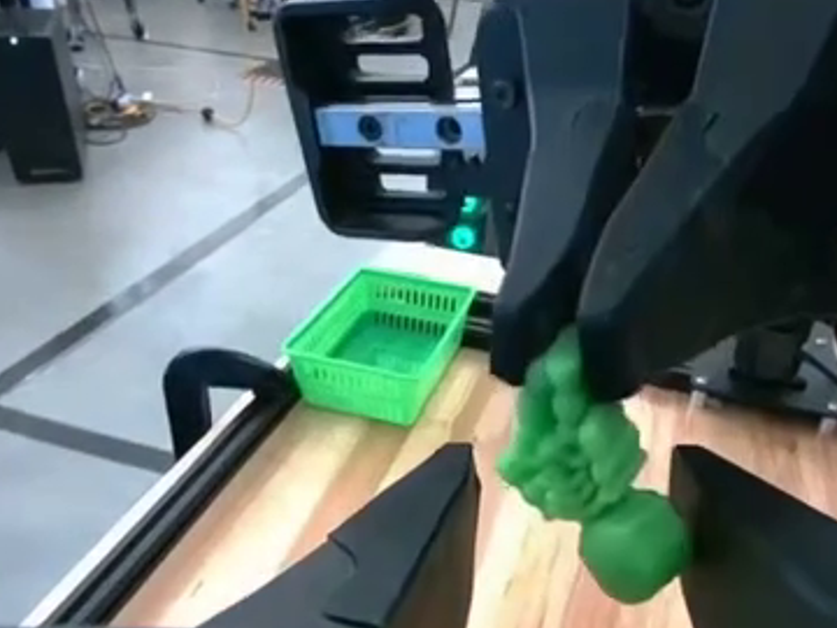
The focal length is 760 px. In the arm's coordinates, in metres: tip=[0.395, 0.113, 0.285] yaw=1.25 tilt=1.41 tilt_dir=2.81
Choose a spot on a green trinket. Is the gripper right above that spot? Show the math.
Green trinket: at (584, 482)
Spot straight below the gripper: (583, 484)
Offset right in the picture ≈ -0.001 m
Offset up in the picture ≈ -0.012 m
Picture right, in the arm's axes = (cos(yaw), sin(yaw)) = (cos(1.25), sin(1.25)) = (0.315, 0.949)
Picture up, in the arm's axes = (-sin(yaw), cos(yaw)) = (-0.949, 0.315)
Move = offset right × picture right + offset up × picture up = -0.001 × (0.315, 0.949) + (-0.012) × (-0.949, 0.315) = (0.011, -0.005) m
Target = tip + move = (0.395, 0.113) + (0.011, -0.005) = (0.406, 0.108) m
Distance to move = √(0.011² + (-0.005)²) = 0.012 m
Lined up (within 0.02 m)? 0.012 < 0.02, so yes
